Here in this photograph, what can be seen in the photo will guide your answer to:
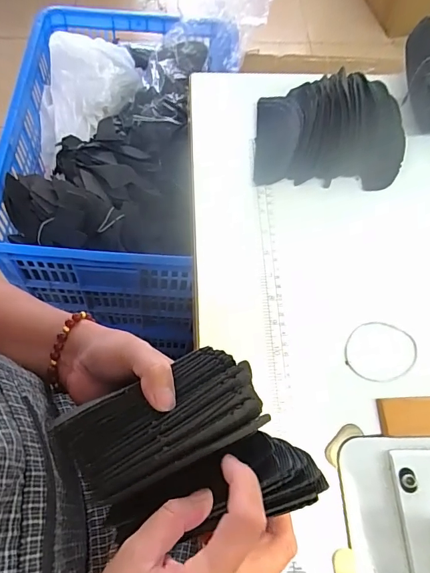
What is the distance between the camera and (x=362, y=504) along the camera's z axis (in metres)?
0.322

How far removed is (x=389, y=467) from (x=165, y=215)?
0.497 m

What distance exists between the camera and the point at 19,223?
0.711 metres

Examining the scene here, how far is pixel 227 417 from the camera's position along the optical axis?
0.771 feet

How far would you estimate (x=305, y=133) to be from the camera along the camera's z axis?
1.575 ft

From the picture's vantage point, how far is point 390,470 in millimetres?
334

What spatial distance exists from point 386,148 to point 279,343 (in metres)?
0.257

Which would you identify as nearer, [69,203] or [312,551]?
[312,551]

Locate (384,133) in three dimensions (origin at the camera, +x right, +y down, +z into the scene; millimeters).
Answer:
(176, -159, 493)

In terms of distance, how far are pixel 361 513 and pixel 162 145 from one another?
72.0 centimetres

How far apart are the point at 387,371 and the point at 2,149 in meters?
0.658

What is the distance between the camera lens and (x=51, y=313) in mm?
327

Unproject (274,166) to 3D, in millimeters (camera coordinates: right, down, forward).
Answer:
(59, -124, 471)

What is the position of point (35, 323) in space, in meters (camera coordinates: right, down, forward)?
(-0.150, 0.032, 0.321)

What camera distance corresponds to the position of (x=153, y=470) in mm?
239

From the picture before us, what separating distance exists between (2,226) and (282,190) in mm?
501

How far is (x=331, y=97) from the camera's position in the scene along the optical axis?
47.7cm

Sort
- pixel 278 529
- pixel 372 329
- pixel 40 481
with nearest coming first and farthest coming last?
1. pixel 40 481
2. pixel 278 529
3. pixel 372 329

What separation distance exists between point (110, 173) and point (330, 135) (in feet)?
1.237

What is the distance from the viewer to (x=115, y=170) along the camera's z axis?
2.350ft

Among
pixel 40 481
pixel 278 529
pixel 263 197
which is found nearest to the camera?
pixel 40 481

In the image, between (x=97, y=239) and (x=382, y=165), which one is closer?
(x=382, y=165)

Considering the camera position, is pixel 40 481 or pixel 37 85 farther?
pixel 37 85
